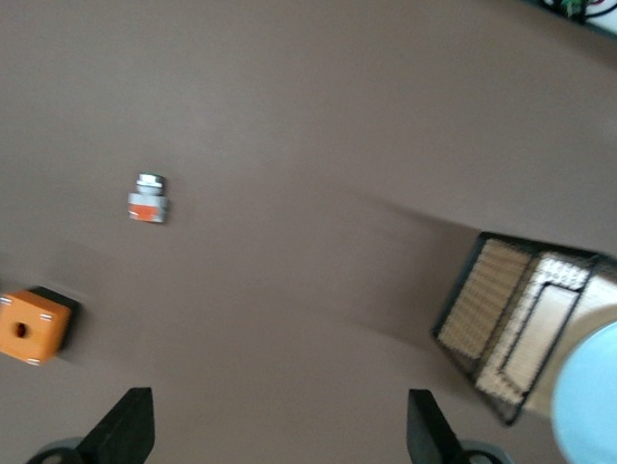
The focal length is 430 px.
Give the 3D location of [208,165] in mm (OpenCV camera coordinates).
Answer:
(-135, -89, 587)

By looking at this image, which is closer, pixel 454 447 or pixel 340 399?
pixel 454 447

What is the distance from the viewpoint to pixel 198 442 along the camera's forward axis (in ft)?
2.015

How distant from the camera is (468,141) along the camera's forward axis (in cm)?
56.5

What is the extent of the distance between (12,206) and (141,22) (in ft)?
1.028

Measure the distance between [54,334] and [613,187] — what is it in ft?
2.486

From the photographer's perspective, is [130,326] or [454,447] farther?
[130,326]

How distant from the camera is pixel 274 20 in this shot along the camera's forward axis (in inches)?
22.41

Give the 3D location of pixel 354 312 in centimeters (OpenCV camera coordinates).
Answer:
(6.3, 11.1, 58.9)

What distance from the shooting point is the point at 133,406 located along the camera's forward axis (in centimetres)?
13.2

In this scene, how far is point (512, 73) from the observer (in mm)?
556

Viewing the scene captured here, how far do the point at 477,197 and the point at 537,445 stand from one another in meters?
0.357

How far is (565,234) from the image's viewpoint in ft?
1.856

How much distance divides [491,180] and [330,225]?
0.219 m

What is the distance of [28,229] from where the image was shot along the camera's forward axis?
60.8 cm

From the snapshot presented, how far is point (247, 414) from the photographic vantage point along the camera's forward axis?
60.7 cm

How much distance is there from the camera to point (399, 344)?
588mm

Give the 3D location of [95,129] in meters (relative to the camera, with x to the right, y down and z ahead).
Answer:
(-0.292, -0.139, 0.592)

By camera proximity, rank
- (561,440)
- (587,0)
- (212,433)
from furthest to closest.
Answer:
1. (212,433)
2. (587,0)
3. (561,440)

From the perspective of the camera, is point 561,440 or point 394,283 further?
point 394,283

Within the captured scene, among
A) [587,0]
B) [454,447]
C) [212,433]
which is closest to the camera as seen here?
[454,447]

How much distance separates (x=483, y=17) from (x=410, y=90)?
12.7cm

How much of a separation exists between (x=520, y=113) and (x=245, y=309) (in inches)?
17.56
